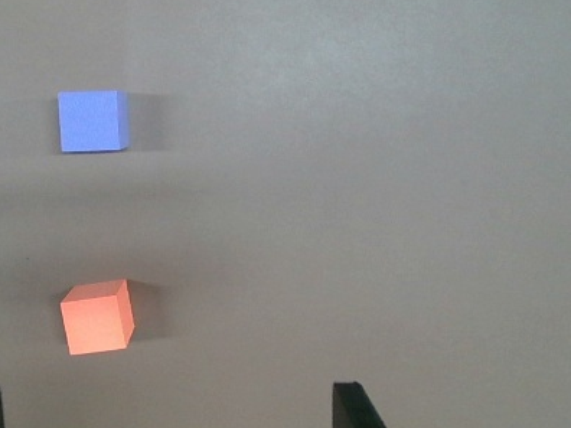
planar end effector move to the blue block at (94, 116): 4 inches to the left, then 3 inches up
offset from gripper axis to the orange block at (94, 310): 4 inches to the left, then 5 inches down
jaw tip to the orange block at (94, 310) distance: 18 inches
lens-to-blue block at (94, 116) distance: 22 inches
